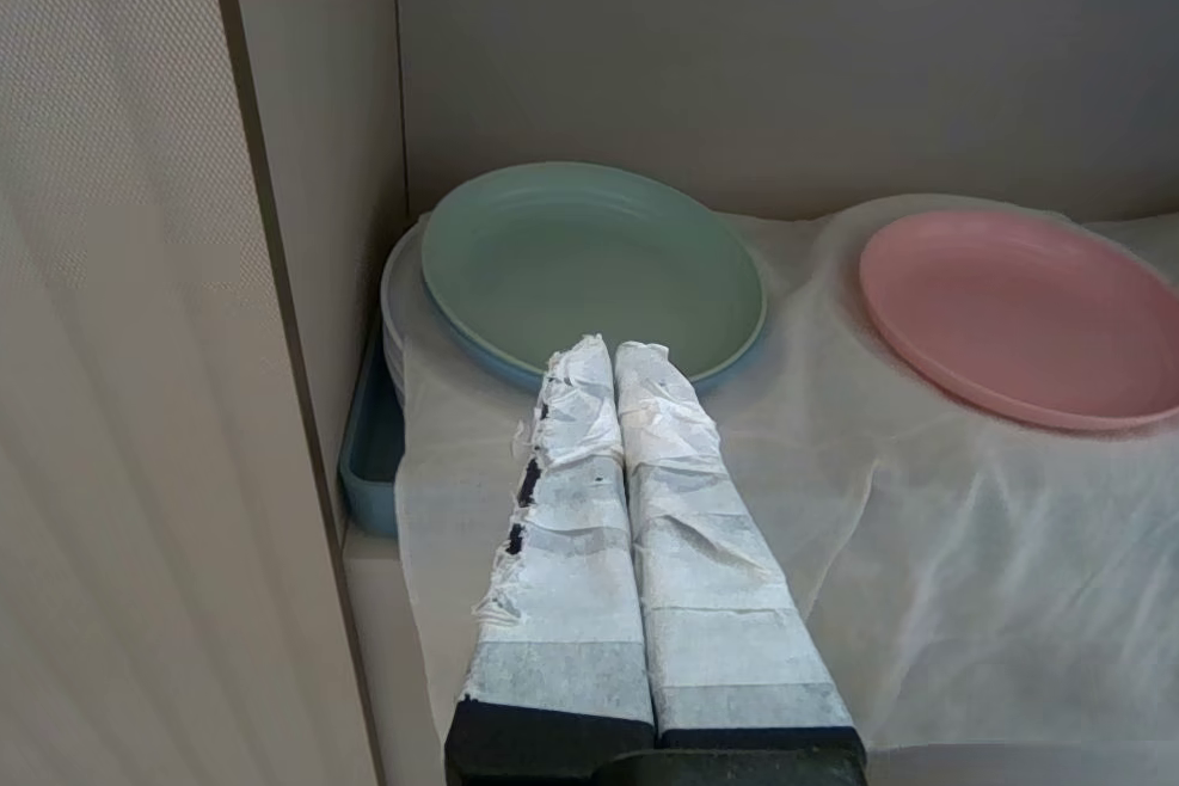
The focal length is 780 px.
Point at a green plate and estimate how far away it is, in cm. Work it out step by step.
Pixel: (575, 252)
Opposite edges: (421, 269), (757, 274)
Apparent size = sqrt((757 - 421)^2 + (274 - 269)^2) = 336 px
True size: about 19.6 cm
Depth = focal length * true size / apparent size = 780 * 19.6 / 336 = 45.5 cm
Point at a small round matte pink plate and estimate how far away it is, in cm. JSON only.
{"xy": [1026, 314], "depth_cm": 47.9}
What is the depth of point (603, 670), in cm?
7.9
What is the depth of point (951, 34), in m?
0.543
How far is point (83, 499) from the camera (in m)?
0.338
